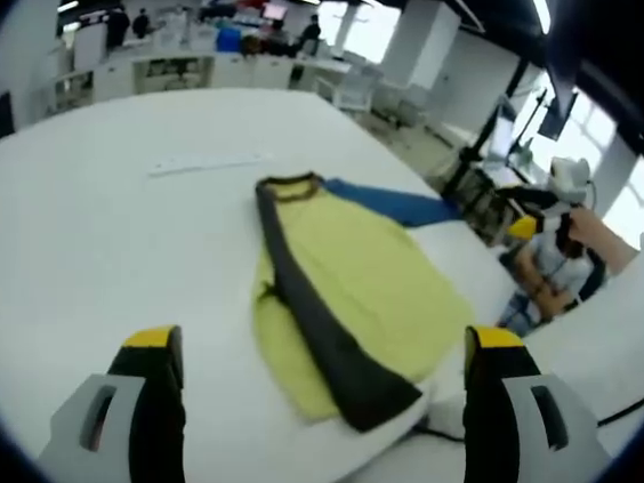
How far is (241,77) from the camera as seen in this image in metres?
1.79

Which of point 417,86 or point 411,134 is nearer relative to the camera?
point 417,86

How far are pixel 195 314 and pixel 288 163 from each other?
39.6cm

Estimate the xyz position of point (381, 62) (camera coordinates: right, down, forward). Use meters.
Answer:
(1.139, -3.352, 3.553)

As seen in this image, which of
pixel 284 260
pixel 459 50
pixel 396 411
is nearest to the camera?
pixel 396 411

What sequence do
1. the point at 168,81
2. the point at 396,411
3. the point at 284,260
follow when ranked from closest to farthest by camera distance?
the point at 396,411 < the point at 284,260 < the point at 168,81

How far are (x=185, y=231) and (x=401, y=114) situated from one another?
3462 mm

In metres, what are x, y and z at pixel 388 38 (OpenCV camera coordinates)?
(1.374, -4.102, 3.502)

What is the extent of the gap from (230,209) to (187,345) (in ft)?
0.78

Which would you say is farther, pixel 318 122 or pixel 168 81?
pixel 168 81

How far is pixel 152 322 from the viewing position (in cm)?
23.1

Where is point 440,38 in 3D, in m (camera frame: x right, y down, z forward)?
(2.042, -3.429, 2.662)

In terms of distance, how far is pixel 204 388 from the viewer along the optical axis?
0.679ft

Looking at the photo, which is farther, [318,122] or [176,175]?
[318,122]

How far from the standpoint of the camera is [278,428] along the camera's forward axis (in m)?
0.20

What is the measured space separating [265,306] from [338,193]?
0.30m

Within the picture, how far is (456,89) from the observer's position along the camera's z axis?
344.2 centimetres

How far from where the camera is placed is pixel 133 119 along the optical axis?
0.50 metres

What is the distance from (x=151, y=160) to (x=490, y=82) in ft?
16.23

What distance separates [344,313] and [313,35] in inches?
180.29

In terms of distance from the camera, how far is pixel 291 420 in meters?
0.21

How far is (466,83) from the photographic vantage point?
3.23 metres

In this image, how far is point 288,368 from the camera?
10.00 inches
